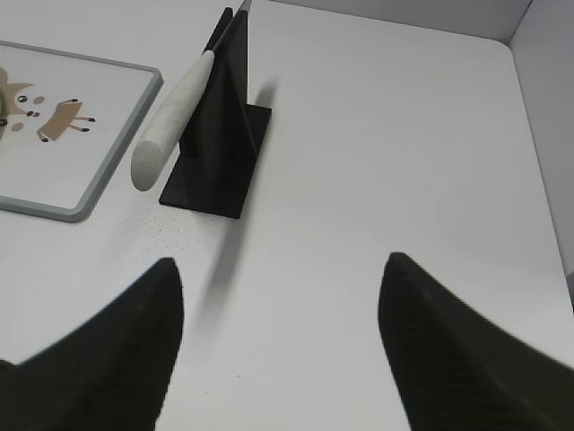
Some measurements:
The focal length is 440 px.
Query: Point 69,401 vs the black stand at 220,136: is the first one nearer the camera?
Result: Yep.
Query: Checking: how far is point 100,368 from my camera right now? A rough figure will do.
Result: About 0.07 meters from the camera.
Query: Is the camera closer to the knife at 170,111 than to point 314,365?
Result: Yep.
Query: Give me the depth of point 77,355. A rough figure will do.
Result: About 0.07 meters from the camera.
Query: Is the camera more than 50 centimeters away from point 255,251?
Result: Nope.
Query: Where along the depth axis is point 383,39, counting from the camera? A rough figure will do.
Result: Somewhere near 0.61 meters.
